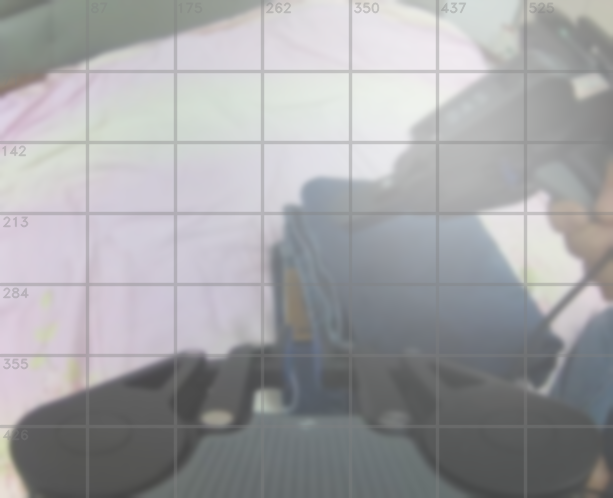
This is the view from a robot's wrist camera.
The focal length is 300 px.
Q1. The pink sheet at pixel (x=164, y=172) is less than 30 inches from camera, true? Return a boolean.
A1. true

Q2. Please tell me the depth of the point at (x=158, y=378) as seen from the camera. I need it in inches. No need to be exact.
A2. approximately 3 inches

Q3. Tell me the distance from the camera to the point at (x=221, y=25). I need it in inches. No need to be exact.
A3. approximately 27 inches

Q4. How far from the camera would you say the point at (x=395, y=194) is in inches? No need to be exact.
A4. approximately 7 inches

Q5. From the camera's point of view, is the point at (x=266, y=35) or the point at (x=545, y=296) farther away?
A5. the point at (x=266, y=35)

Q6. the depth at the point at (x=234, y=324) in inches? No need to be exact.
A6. approximately 10 inches

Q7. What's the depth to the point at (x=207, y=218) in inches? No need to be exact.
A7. approximately 12 inches

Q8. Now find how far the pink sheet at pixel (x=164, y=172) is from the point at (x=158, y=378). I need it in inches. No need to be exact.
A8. approximately 13 inches

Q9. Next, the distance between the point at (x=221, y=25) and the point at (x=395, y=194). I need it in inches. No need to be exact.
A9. approximately 34 inches

